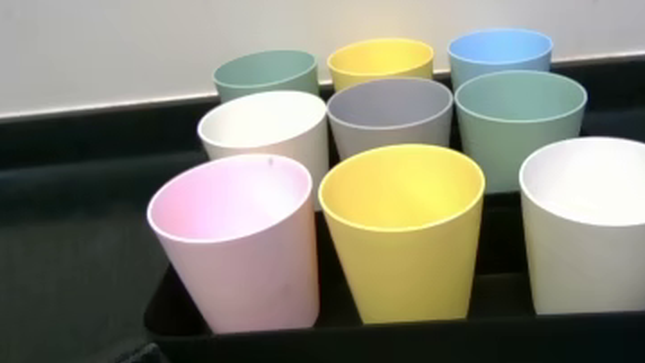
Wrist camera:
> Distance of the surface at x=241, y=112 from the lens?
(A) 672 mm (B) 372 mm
(B) 372 mm
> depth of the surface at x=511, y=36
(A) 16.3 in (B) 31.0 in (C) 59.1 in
(A) 16.3 in
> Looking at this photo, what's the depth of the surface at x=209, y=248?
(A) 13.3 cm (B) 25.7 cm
(B) 25.7 cm
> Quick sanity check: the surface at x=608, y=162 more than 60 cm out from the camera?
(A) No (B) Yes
(A) No
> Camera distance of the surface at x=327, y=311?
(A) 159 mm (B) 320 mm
(B) 320 mm
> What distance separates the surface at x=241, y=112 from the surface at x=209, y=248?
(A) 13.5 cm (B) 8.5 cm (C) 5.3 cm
(A) 13.5 cm
